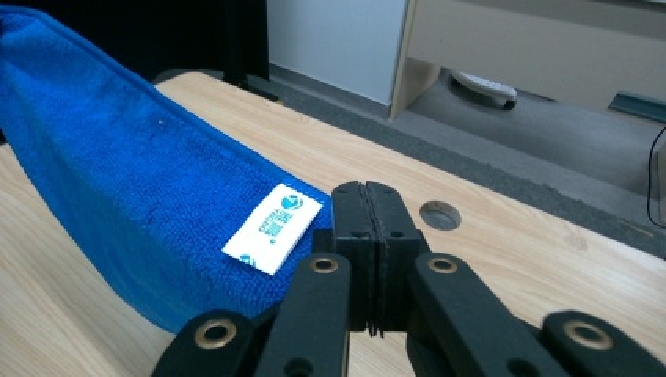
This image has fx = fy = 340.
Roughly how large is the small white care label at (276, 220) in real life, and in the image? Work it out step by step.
Actual size ≈ 2.8 cm
Edge pixels: (247, 263), (297, 192)
Size in pixels = √((297 − 247)² + (263 − 192)²) = 87 px
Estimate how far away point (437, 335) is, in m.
0.06
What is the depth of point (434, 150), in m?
1.50
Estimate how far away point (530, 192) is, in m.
1.32
